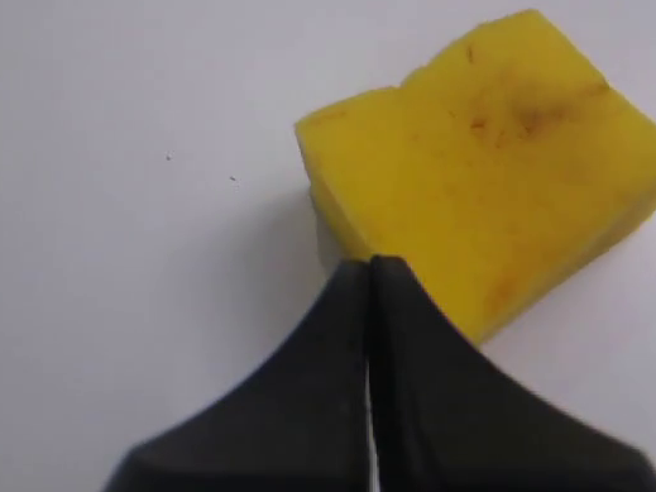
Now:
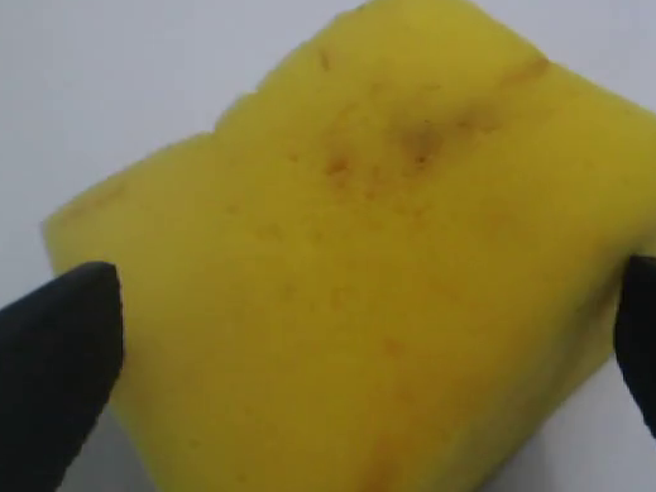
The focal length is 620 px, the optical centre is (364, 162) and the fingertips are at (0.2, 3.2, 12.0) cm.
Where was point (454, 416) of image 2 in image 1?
[542, 264]
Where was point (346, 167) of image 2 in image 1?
[484, 126]
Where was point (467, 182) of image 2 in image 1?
[556, 148]
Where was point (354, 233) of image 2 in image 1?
[488, 165]
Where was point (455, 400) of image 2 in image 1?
[543, 257]
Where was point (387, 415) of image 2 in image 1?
[507, 259]
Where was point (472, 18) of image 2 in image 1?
[565, 47]
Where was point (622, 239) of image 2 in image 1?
[635, 195]
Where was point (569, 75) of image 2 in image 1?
[619, 97]
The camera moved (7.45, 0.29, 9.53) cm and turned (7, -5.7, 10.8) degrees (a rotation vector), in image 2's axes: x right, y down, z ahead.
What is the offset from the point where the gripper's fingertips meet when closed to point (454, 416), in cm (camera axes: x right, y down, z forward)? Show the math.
Same point in image 1: (542, 264)
Lens distortion: small
Corrected for the turn = (542, 264) rotated by (-7, 5.7, -10.8) degrees = (641, 305)
Disparity in x = 641 - 454 = 187 px
Pixels from centre = 641 - 364 = 277 px
Depth = (focal length * move right - pixels from centre * move ahead) / disparity = (620 * 7.45 - 277 * 9.53) / 187 = (4619 - 2639.81) / 187 = 1979.19 / 187 = 10.6 cm
Right of the camera = (x - centre x) * depth / focal length = (454 - 364) * 10.6 / 620 = 1.5 cm
Down from the camera = (y - centre y) * depth / focal length = (416 - 162) * 10.6 / 620 = 4.3 cm
Offset = (right, down, depth) - fingertips = (1.5, 4.3, 10.6) - (0.2, 3.2, 12.0) = (1.3, 1.1, -1.4) cm
Between the fingers? yes
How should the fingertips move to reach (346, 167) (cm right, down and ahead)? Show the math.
Same point in image 1: (484, 126)
Lens distortion: small
Corrected for the turn = (484, 126) rotated by (-7, 5.7, -10.8) degrees = (547, 173)
Disparity in x = 547 - 346 = 201 px
Pixels from centre = 547 - 364 = 183 px
Depth = (focal length * move right - pixels from centre * move ahead) / disparity = (620 * 7.45 - 183 * 9.53) / 201 = (4619 - 1743.99) / 201 = 2875.01 / 201 = 14.3 cm
Right of the camera = (x - centre x) * depth / focal length = (346 - 364) * 14.3 / 620 = -0.4 cm
Down from the camera = (y - centre y) * depth / focal length = (167 - 162) * 14.3 / 620 = 0.1 cm
Offset = (right, down, depth) - fingertips = (-0.4, 0.1, 14.3) - (0.2, 3.2, 12.0) = (-0.6, -3.1, 2.3) cm
Between the fingers? no
